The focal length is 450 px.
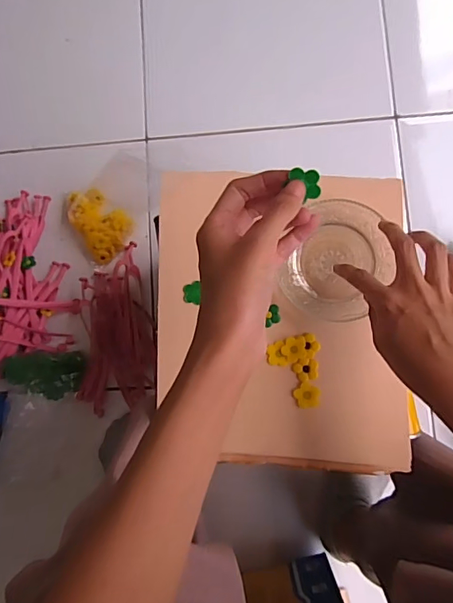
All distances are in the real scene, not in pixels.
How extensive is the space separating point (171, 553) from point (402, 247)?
271 mm

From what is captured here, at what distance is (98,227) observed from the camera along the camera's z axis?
68.2 centimetres

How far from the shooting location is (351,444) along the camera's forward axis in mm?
434

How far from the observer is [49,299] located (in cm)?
67.7

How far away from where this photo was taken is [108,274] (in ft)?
2.259

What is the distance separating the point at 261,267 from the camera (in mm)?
256

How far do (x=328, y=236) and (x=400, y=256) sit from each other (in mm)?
90

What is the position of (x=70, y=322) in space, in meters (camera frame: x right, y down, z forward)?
(-0.246, 0.032, 0.695)

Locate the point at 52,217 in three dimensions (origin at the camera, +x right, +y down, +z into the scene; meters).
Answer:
(-0.279, -0.135, 0.697)

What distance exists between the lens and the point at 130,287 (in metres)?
0.673

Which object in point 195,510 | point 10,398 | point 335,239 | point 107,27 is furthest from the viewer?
point 107,27

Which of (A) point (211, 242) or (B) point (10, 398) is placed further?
(B) point (10, 398)

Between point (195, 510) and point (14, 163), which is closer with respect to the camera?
point (195, 510)

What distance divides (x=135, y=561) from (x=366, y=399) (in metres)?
0.270

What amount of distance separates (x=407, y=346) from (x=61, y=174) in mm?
588

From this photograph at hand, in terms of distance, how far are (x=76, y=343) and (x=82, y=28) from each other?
53.1cm

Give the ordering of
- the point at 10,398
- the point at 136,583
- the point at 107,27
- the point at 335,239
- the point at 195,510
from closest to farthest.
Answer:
the point at 136,583
the point at 195,510
the point at 335,239
the point at 10,398
the point at 107,27

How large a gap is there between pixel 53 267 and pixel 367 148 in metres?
0.541

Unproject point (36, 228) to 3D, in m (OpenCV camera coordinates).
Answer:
(-0.298, -0.115, 0.683)

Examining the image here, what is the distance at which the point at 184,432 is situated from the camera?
24.9cm

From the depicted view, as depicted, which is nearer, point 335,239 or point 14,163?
point 335,239

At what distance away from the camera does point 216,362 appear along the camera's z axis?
9.70 inches

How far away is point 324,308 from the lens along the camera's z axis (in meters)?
0.443
